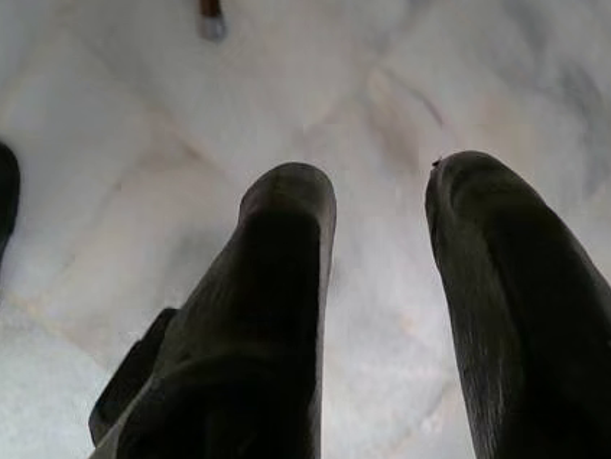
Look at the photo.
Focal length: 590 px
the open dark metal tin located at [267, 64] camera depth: open dark metal tin not visible
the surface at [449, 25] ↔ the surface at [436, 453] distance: 50 cm
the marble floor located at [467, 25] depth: 65 cm
